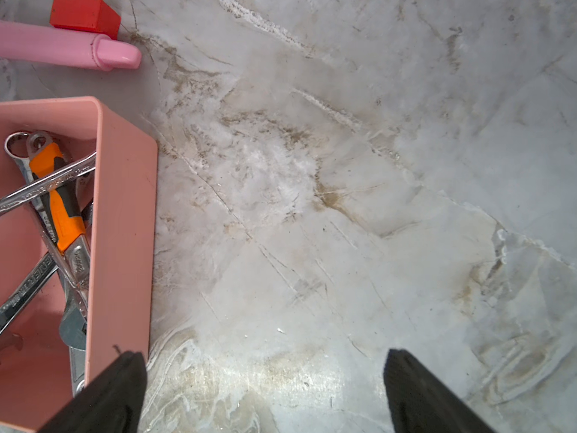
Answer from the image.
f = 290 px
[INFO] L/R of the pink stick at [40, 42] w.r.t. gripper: left
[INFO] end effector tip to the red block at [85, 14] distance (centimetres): 34
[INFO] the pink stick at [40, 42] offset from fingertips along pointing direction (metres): 0.26
